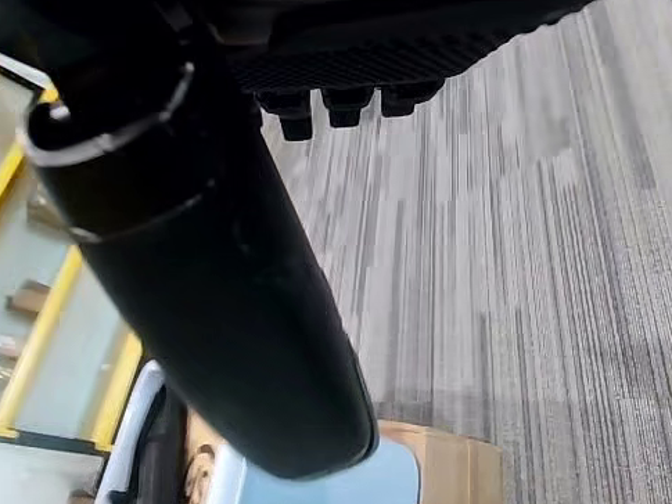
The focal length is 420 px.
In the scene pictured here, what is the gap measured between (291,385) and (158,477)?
536 millimetres

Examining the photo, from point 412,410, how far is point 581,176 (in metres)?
0.54

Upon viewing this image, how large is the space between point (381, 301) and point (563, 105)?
553 millimetres

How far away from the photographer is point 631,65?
76.8 cm

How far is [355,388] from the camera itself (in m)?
0.08

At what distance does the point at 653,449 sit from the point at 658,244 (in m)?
0.28

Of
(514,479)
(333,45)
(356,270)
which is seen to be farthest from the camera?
(356,270)

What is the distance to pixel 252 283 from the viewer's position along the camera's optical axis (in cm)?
6.0

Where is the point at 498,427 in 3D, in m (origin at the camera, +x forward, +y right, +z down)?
(0.721, 0.260, 0.283)

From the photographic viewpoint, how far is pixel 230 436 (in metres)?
0.08

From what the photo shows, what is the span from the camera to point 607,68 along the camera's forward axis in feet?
2.63

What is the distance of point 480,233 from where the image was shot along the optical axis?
88.3cm

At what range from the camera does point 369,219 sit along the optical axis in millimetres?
1184

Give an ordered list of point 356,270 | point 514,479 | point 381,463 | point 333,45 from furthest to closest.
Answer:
point 356,270, point 514,479, point 381,463, point 333,45

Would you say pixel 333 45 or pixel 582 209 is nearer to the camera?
pixel 333 45

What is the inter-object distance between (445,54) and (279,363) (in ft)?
0.18

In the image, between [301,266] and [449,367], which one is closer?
[301,266]

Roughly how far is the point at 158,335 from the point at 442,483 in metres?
0.57

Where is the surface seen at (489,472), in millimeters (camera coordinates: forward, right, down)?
(602, 205, 298)

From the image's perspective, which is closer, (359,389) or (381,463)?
(359,389)

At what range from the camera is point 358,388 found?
82 mm

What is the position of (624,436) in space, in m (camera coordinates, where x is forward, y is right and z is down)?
(0.592, 0.373, 0.240)

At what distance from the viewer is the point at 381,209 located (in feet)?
3.78
